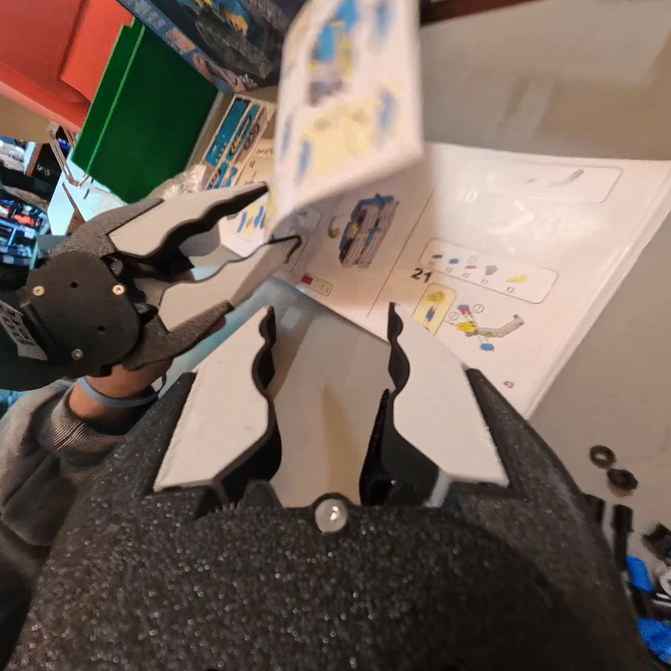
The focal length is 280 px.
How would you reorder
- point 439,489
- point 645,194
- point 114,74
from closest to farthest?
point 439,489 → point 645,194 → point 114,74

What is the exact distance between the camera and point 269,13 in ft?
0.804

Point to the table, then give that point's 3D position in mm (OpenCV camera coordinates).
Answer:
(599, 109), at (135, -116, 145)

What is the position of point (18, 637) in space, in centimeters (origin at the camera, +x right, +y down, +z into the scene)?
(-26.3, 25.1, 23.3)

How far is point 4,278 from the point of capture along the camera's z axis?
10.315 feet

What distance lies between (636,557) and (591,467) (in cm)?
3.1

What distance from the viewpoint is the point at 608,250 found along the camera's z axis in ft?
0.424

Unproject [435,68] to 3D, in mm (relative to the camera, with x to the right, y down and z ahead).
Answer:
(75, -199, 210)

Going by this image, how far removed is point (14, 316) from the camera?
0.499 ft

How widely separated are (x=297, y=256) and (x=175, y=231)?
3.72 inches

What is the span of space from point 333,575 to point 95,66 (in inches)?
30.68

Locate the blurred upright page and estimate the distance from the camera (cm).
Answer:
(345, 101), 15.0 cm

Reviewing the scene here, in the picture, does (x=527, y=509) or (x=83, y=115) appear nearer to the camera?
(x=527, y=509)

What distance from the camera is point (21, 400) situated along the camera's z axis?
0.837ft

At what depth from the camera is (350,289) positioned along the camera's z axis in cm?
20.4

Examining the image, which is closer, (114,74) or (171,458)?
(171,458)

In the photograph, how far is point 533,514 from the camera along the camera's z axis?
0.055 metres

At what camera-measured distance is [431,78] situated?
21.0 cm
